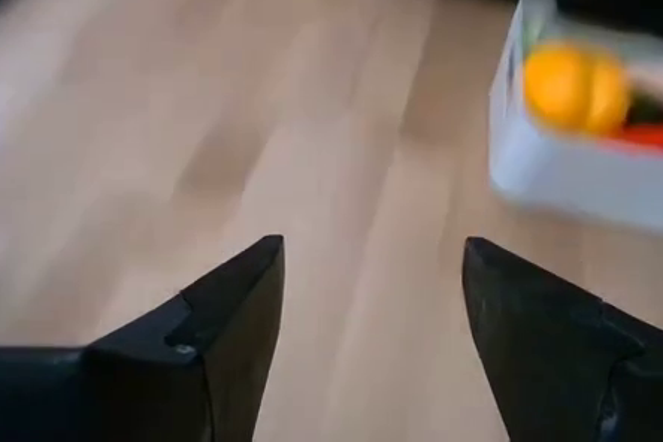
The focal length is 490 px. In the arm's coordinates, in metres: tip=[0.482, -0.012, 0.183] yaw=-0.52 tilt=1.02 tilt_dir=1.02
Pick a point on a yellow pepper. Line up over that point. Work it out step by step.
Yellow pepper: pixel (577, 88)
Where the gripper would land: (322, 430)
Offset right in the picture ≈ 0.147 m
Offset up in the picture ≈ 0.167 m
Picture right, in the arm's axes = (cos(yaw), sin(yaw)) = (cos(-0.52), sin(-0.52)) = (0.868, -0.497)
Picture up, in the arm's axes = (-sin(yaw), cos(yaw)) = (0.497, 0.868)
Move = offset right × picture right + offset up × picture up = 0.147 × (0.868, -0.497) + 0.167 × (0.497, 0.868) = (0.211, 0.072) m
Target = tip + move = (0.482, -0.012) + (0.211, 0.072) = (0.693, 0.060) m
Distance to move = √(0.211² + 0.072²) = 0.223 m
Lined up before moving (within 0.02 m)? 0.223 ≥ 0.02, so no
